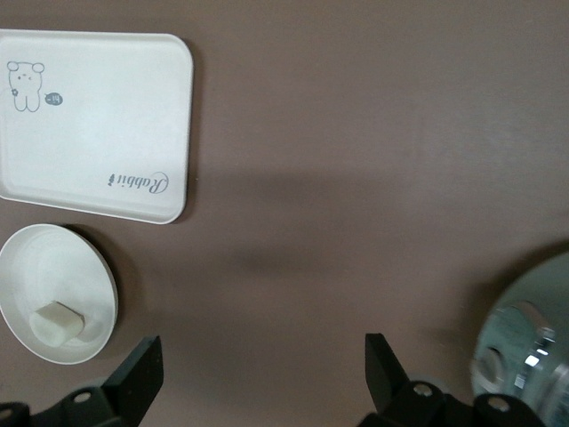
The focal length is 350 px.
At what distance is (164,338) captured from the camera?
457 millimetres

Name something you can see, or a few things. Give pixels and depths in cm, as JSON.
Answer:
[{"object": "pot lid", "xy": [525, 347], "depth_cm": 25.8}, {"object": "plate", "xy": [36, 266], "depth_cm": 48.3}, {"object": "bun", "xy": [58, 323], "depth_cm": 45.2}]

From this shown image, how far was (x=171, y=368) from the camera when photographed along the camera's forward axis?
46.2 centimetres

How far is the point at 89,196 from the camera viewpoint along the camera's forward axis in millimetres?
449

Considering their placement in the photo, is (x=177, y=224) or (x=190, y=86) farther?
(x=177, y=224)

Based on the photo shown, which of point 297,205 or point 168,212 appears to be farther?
point 168,212

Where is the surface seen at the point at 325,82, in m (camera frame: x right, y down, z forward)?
(0.041, -0.139, 0.361)

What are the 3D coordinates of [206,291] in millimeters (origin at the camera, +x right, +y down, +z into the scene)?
(-100, 96, 431)

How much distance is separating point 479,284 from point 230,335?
29.3 cm

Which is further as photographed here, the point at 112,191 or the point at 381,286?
the point at 112,191

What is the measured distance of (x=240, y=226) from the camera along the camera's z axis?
0.408 metres

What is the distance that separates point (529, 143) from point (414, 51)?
14.1 cm

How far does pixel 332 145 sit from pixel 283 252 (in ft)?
0.435

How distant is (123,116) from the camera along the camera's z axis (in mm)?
420

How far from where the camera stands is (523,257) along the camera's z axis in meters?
0.340

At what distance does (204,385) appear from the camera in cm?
45.2

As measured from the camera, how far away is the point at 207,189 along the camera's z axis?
1.348 ft

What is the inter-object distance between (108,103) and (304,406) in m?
0.445
